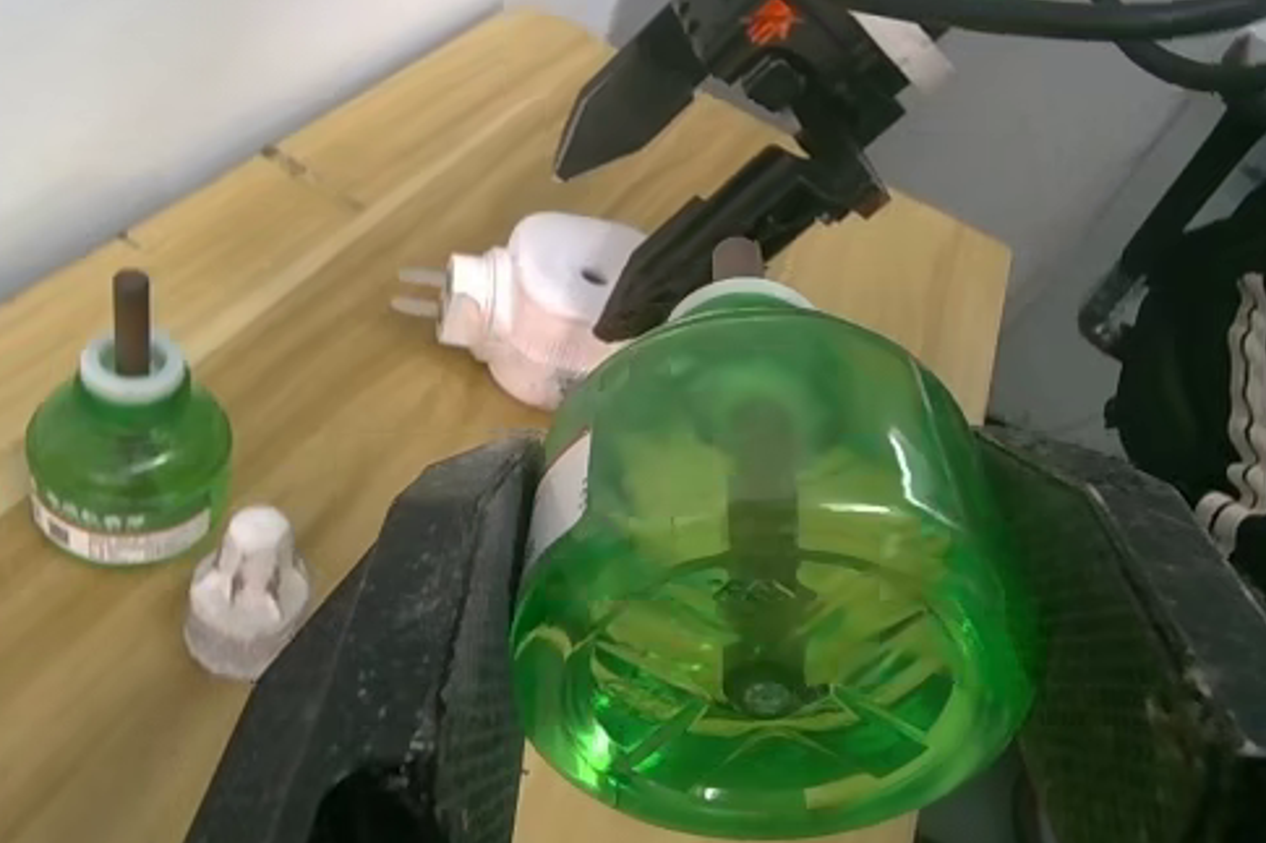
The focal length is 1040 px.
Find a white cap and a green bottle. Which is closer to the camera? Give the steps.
White cap: pixel (249, 588), depth ≈ 24.0 cm
Green bottle: pixel (771, 627), depth ≈ 8.0 cm
Comparison: 8.0 < 24.0
Answer: green bottle
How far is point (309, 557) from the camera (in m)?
0.273
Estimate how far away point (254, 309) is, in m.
0.333
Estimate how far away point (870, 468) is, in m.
0.078
